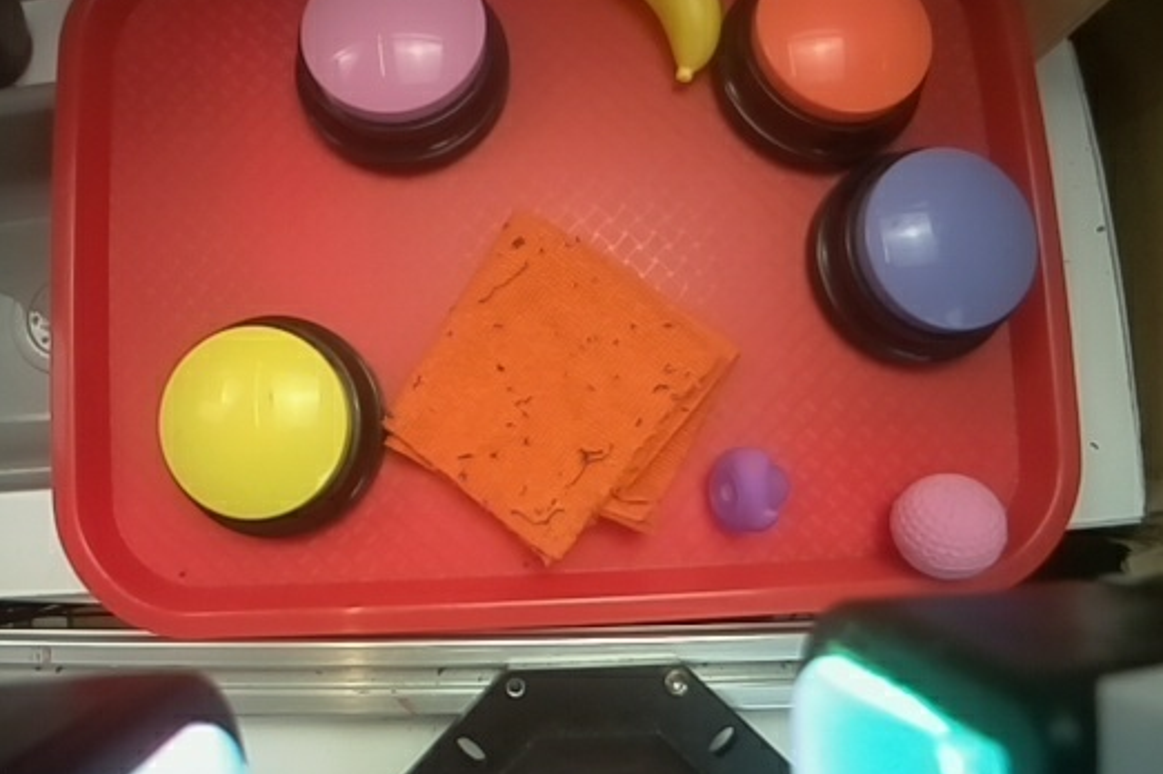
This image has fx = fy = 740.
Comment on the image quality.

The picture is slightly soft and hazy, with bright reflections on the buttons and blurry gripper parts in the foreground.

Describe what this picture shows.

A red tray seen from above holds four domed buttons, a folded orange cloth with dark specks, a yellow banana-shaped object, a small purple object and a pink textured ball, with parts of a gripper at the bottom edge.

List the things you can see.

A red tray, four domed buttons, an orange cloth, a banana-shaped object, a small purple object, a pink ball and parts of a gripper.

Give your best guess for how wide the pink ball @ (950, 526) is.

4 centimetres

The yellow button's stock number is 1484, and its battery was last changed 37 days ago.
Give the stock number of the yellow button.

The yellow button's stock number is 1484.

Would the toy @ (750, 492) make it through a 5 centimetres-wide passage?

yes

